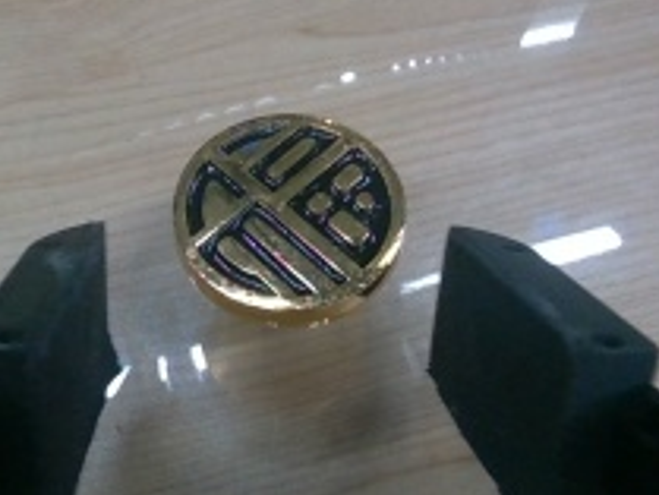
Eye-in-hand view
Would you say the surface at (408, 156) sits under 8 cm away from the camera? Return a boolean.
false
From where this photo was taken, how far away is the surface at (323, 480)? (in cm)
It's roughly 11 cm from the lens.
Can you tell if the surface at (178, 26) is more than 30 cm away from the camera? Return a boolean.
false
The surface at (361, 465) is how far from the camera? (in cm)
Roughly 11 cm from the viewpoint.
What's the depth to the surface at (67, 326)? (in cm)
Roughly 8 cm.
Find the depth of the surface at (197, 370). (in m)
It's roughly 0.12 m from the lens.
